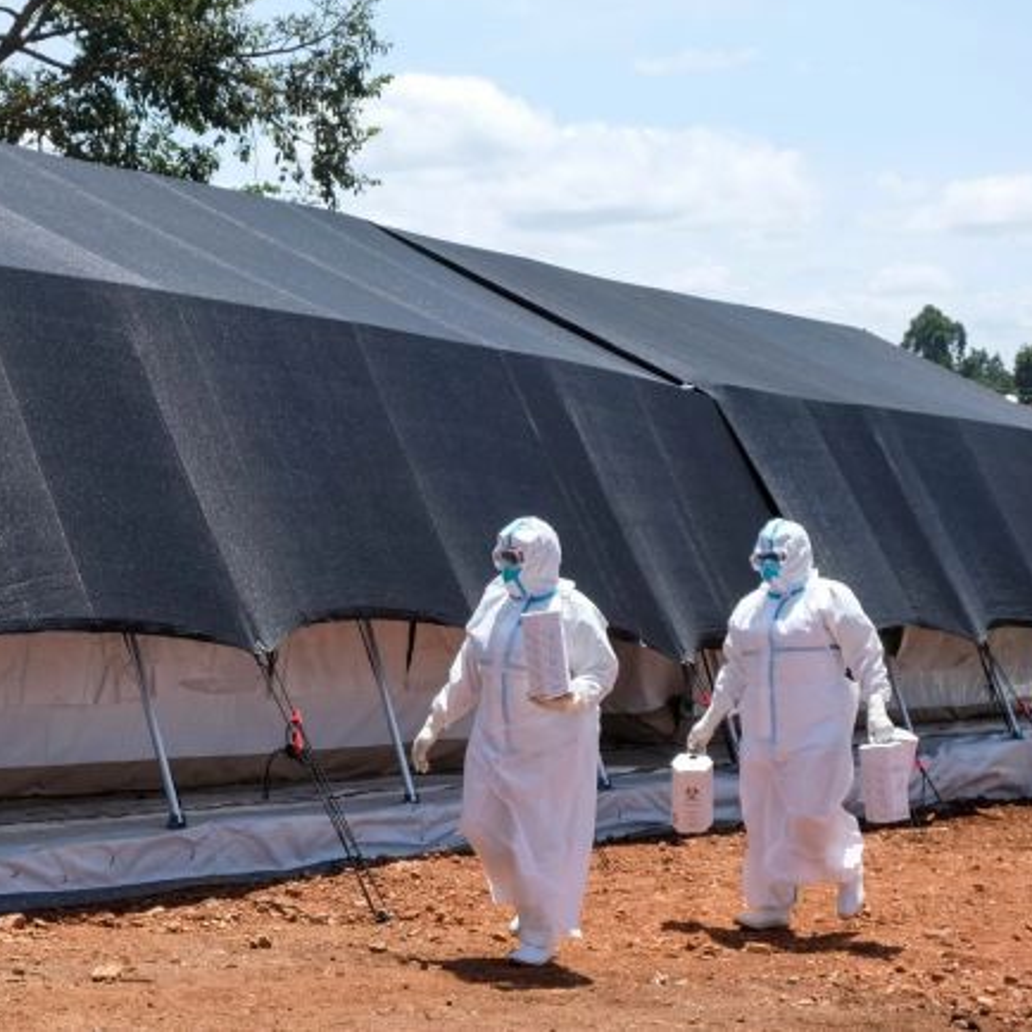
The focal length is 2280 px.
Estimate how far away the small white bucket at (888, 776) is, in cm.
896.9
